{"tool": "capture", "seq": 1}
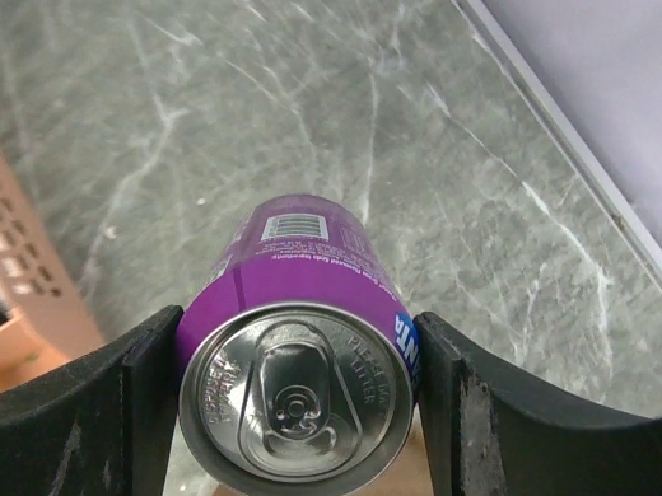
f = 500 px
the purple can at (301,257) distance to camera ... 124 millimeters
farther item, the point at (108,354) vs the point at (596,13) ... the point at (596,13)
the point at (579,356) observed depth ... 376 millimeters
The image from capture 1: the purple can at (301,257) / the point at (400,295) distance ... 271 millimeters
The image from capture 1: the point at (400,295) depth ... 385 millimeters
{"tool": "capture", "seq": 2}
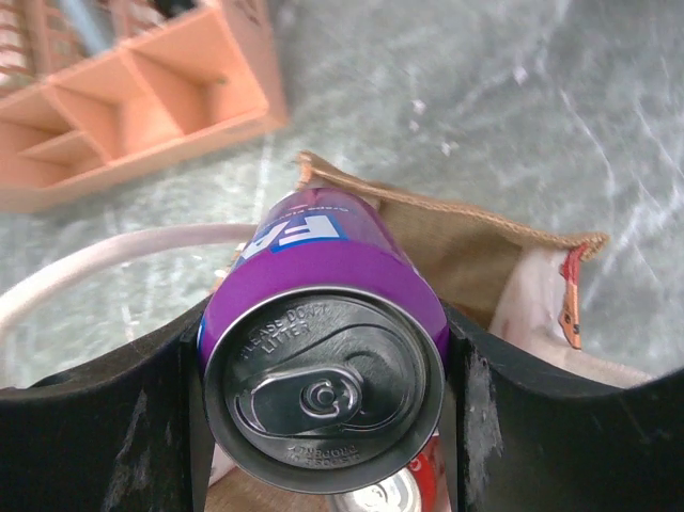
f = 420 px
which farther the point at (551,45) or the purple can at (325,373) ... the point at (551,45)
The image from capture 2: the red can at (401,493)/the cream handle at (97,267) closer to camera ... the cream handle
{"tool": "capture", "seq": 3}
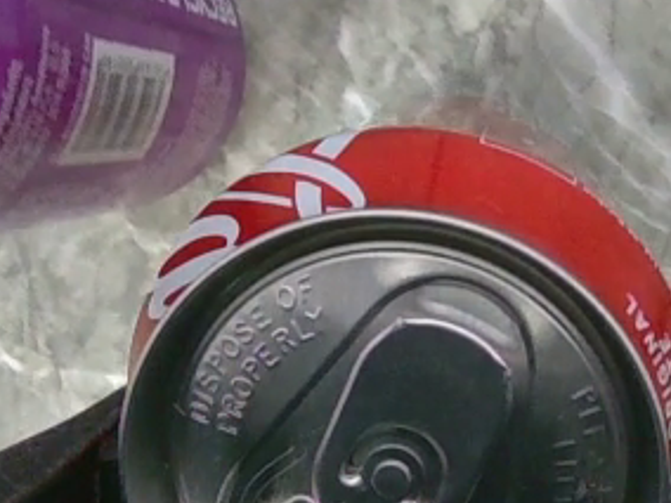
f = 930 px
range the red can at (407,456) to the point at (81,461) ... 34 millimeters
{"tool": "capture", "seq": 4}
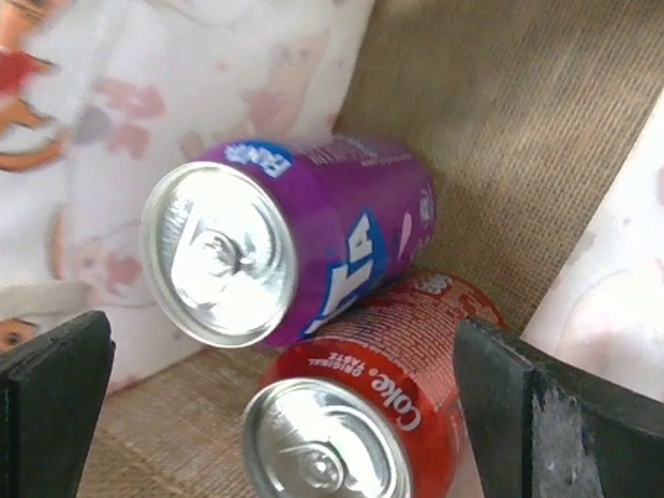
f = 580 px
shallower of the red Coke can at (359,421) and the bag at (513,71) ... the red Coke can
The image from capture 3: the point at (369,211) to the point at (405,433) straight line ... 22 millimeters
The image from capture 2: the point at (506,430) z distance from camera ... 72 millimeters
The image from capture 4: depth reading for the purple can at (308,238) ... 158 millimeters
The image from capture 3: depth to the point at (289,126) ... 213 millimeters
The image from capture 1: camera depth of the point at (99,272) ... 391 millimeters
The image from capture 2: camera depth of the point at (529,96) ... 310 millimeters
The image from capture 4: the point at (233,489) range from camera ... 178 millimeters
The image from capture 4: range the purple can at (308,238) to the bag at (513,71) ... 119 millimeters
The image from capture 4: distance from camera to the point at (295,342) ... 172 millimeters
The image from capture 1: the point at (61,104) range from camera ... 412 millimeters
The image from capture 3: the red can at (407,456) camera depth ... 91 millimeters
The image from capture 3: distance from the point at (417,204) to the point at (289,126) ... 127 millimeters
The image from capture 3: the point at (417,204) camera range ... 90 millimeters
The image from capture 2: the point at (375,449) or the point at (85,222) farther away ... the point at (85,222)
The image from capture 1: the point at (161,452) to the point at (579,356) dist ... 348 millimeters
